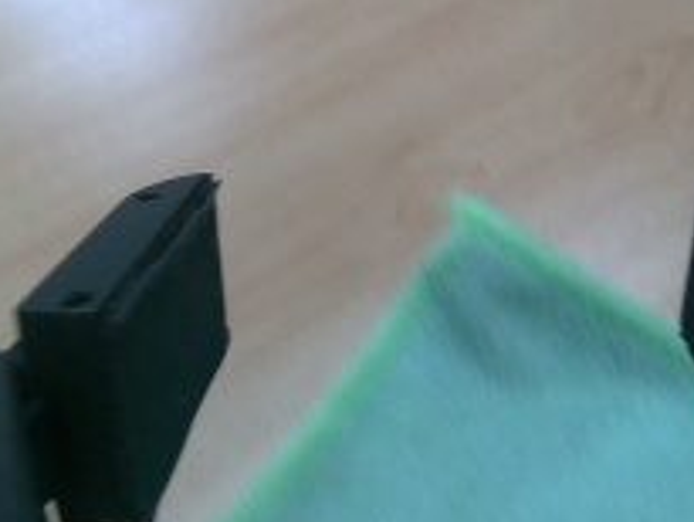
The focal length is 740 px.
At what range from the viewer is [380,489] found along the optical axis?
16.2 cm

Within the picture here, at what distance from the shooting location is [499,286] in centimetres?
19.0

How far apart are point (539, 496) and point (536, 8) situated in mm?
169

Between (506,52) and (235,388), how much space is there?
140mm

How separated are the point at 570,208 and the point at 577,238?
0.41 inches

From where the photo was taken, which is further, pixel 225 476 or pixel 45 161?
pixel 45 161

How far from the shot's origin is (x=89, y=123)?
8.73 inches

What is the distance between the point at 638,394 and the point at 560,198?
6.0 centimetres

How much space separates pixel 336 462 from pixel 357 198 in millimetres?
74

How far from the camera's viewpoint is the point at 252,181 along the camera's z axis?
0.686ft

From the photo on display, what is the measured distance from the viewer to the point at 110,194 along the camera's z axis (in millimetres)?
207

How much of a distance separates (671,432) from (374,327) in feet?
0.246

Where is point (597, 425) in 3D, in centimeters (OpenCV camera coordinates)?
(5.9, 3.8, 16.9)

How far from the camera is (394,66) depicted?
0.769ft

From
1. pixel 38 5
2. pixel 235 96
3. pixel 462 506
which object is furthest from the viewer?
pixel 38 5

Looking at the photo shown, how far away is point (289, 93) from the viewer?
22.8cm

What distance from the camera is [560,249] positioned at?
196 millimetres

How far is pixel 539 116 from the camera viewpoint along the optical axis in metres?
0.222

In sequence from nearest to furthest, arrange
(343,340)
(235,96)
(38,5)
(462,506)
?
(462,506) < (343,340) < (235,96) < (38,5)

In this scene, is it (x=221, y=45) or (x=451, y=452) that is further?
(x=221, y=45)

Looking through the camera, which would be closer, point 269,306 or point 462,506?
point 462,506

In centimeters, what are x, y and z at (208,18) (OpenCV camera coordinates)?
(-4.6, -8.1, 24.7)

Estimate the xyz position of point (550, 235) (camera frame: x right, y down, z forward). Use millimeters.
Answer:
(56, -7, 198)
